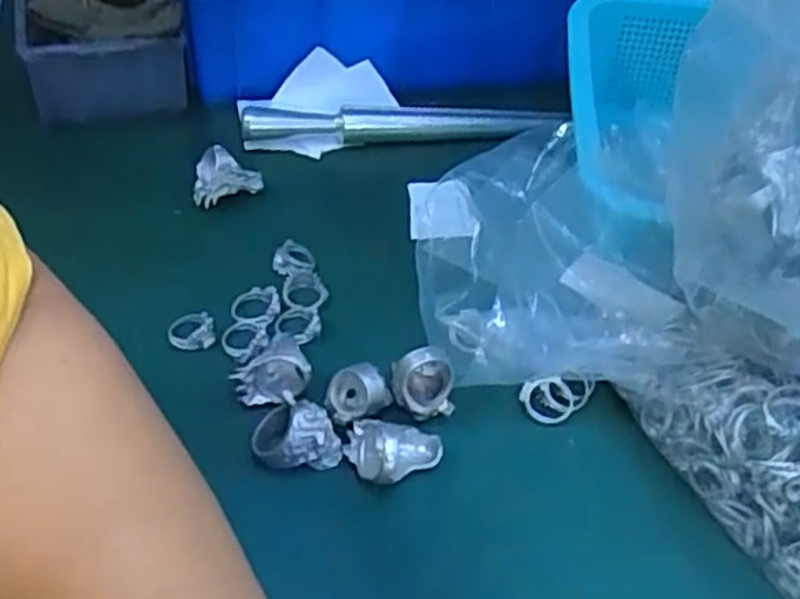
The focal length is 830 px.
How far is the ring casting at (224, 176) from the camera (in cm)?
45.9
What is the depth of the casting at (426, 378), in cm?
36.5
